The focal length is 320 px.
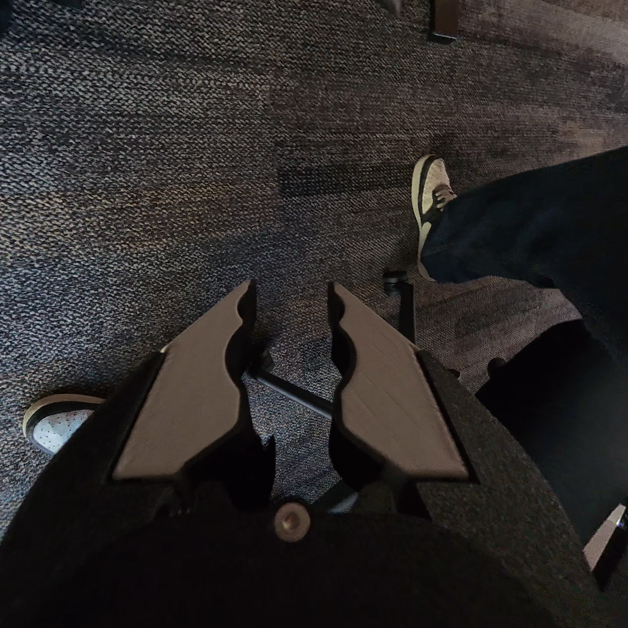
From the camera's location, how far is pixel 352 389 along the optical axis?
82mm

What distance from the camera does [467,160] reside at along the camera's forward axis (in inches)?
34.58

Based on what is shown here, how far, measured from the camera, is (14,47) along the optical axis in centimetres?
39.7

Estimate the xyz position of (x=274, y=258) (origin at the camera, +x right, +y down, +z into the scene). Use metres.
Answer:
(-0.082, -0.113, 0.644)

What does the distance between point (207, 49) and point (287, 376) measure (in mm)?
615

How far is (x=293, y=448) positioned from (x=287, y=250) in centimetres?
46.0

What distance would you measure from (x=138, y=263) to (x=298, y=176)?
0.345m

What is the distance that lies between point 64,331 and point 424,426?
583 millimetres

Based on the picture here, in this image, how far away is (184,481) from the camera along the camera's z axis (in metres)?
0.061

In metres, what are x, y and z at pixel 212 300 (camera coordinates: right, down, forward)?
(-0.195, -0.025, 0.594)

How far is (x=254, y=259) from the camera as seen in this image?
62.2 cm

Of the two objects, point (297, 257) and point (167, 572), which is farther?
point (297, 257)

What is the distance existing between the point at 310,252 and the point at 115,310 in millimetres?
383

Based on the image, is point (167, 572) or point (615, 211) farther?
point (615, 211)

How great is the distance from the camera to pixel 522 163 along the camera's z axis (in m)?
1.005

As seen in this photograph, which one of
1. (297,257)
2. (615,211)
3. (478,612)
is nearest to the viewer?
(478,612)

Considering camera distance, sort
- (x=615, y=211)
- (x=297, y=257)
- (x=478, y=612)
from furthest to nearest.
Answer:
(x=297, y=257), (x=615, y=211), (x=478, y=612)

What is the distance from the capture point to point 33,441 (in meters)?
0.455

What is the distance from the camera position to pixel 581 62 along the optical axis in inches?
41.63

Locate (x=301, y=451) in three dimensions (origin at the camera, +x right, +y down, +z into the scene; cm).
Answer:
(-3.3, 32.9, 77.0)

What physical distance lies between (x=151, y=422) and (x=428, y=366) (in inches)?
2.83

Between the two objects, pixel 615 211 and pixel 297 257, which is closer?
pixel 615 211

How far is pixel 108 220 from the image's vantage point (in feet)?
1.589
